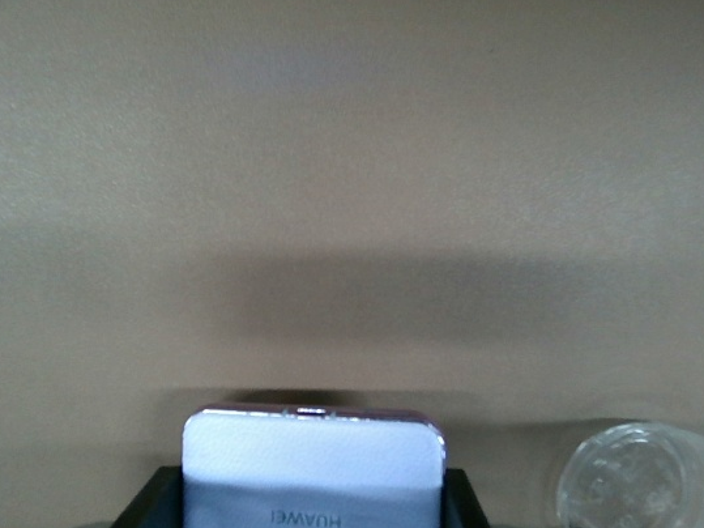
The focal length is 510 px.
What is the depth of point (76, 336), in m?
0.16
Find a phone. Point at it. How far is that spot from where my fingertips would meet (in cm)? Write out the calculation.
Where the fingertips would meet: pixel (316, 488), depth ≈ 16.4 cm
Phone: pixel (312, 505), depth ≈ 14.1 cm
Ahead = object depth - fingertip depth = 14.1 - 16.4 = -2.3 cm
Right of the fingertips ≈ 0.1 cm
Down from the fingertips ≈ -0.3 cm
Total distance = √(ahead² + right² + down²) = √((-2.3)² + 0.1² + (-0.3)²) = 2.3 cm
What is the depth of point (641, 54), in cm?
17.3
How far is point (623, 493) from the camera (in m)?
0.20
